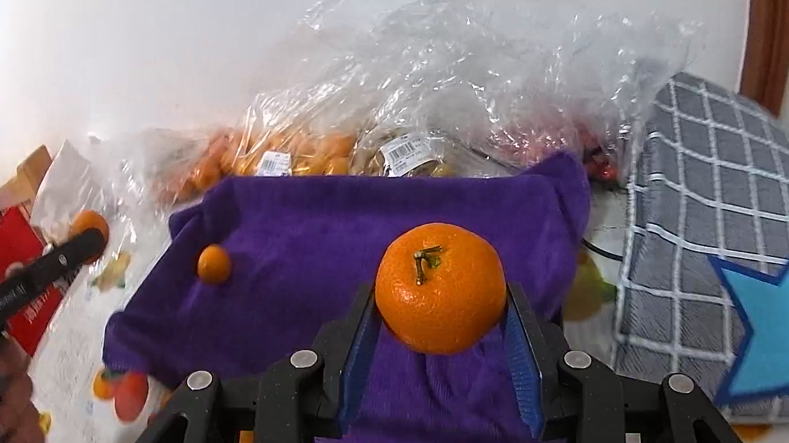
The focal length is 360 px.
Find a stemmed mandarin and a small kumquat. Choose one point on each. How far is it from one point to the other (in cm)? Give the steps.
Stemmed mandarin: pixel (440, 294), depth ≈ 9.7 cm
Small kumquat: pixel (214, 264), depth ≈ 25.3 cm
Gap across the image ≈ 19.2 cm
Depth gap = 25.3 - 9.7 = 15.6 cm
Straight-line distance = √(gap across the image² + depth gap²) = √(19.2² + 15.6²) = 24.7 cm
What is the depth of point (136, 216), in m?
0.331
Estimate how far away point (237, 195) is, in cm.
33.3
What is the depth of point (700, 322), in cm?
16.6
